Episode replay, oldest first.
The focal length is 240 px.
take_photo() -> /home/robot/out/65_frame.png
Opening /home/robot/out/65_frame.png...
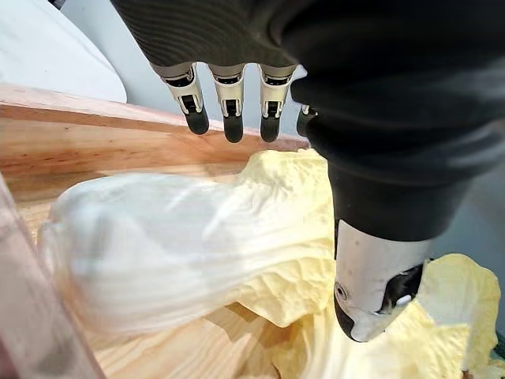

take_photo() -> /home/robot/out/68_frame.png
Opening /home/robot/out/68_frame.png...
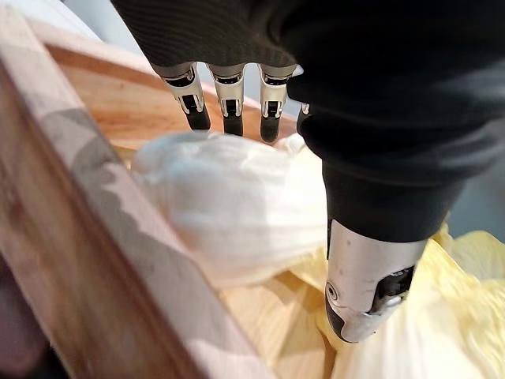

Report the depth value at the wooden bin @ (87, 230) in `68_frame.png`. 0.060 m
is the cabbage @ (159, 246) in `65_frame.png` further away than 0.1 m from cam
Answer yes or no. Yes
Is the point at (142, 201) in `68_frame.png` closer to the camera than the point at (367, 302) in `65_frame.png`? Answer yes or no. Yes
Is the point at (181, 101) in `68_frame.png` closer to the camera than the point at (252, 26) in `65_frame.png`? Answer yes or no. No
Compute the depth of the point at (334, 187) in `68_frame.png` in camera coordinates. 0.064 m
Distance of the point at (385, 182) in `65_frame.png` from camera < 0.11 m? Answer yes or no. Yes
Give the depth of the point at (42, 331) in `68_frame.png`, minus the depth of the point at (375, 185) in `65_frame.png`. 0.020 m
